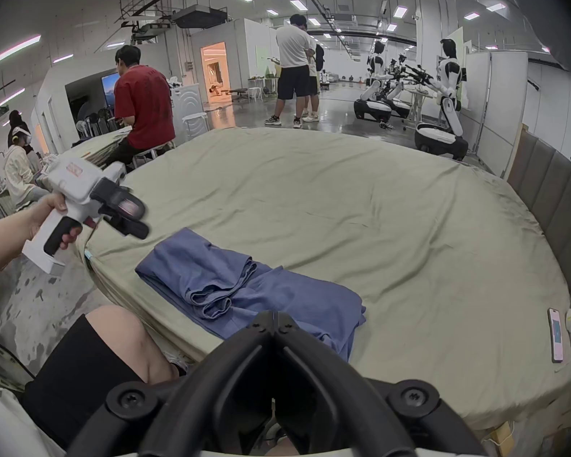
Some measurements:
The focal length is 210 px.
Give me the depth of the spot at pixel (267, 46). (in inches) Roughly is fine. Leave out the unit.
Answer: 223
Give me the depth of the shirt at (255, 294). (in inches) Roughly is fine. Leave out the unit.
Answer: 12
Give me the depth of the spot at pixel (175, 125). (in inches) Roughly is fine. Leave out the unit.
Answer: 88
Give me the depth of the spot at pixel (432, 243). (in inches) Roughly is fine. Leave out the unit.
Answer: 17
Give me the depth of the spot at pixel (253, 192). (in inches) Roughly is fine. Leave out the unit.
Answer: 23
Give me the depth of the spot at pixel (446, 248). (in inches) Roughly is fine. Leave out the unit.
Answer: 16
